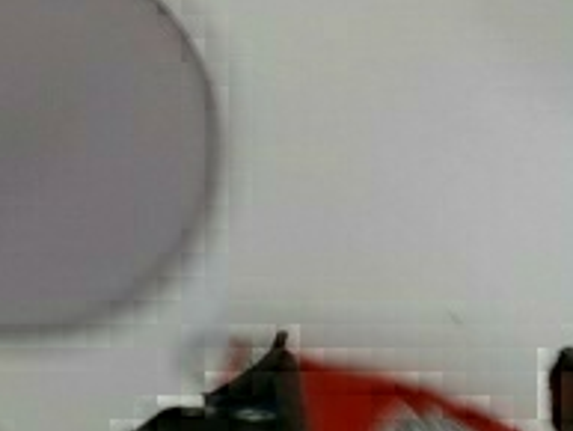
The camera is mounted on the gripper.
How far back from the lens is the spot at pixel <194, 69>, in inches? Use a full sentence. The distance between the lens and the spot at pixel <194, 69> is 21.1 inches.
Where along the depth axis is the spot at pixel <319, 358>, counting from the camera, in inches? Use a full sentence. The camera depth at the spot at pixel <319, 358> is 21.4 inches.
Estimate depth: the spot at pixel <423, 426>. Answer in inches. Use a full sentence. The distance from the camera to the spot at pixel <423, 426> is 20.2 inches.
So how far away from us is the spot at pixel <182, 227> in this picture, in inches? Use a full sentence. Looking through the camera, the spot at pixel <182, 227> is about 21.2 inches away.
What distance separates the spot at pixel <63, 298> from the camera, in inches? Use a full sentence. From the lens, the spot at pixel <63, 298> is about 20.8 inches away.
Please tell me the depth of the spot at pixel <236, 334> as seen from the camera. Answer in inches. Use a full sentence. In this image, the depth of the spot at pixel <236, 334> is roughly 21.4 inches.
